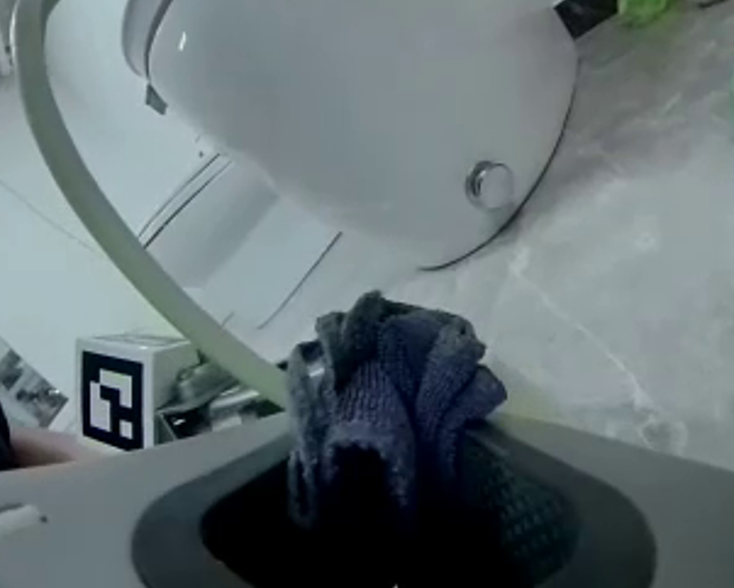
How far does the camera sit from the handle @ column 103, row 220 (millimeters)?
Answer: 120 mm.
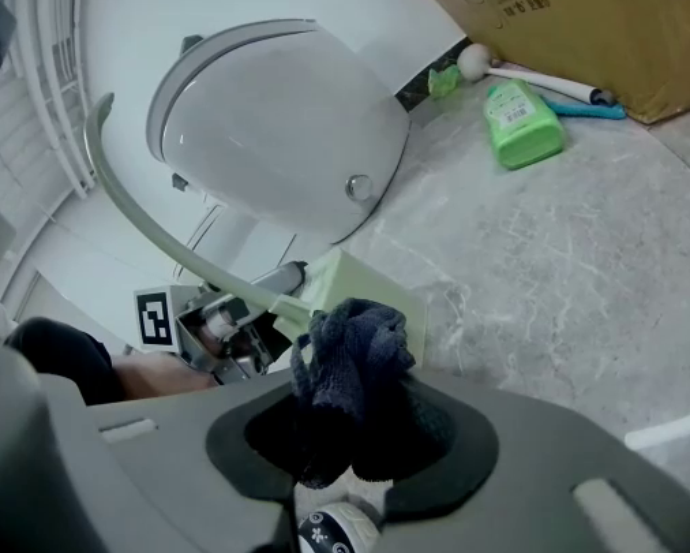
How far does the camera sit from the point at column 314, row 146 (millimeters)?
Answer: 341 mm.
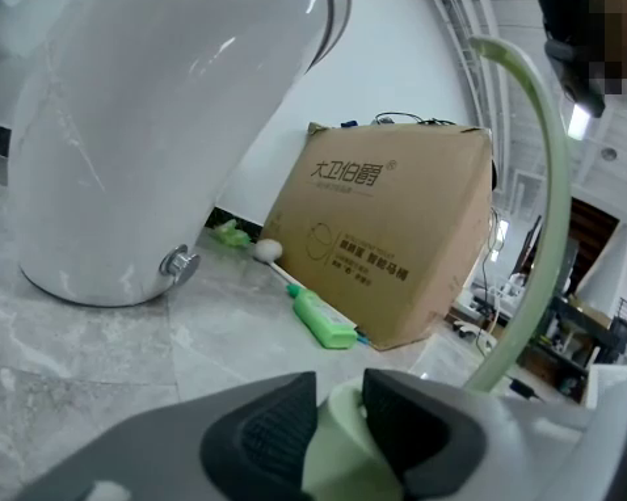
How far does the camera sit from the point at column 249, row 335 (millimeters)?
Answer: 281 mm.
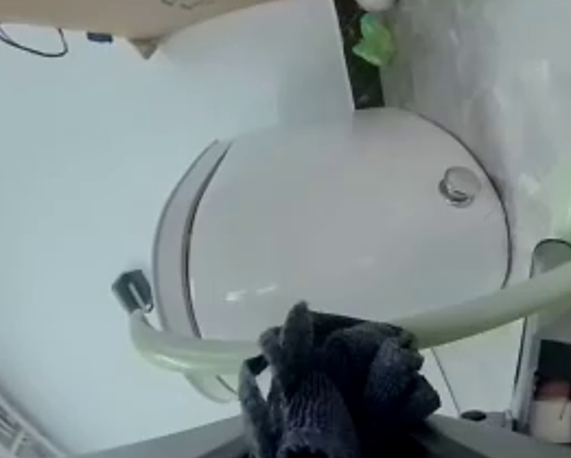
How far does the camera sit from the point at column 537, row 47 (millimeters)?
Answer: 245 mm.
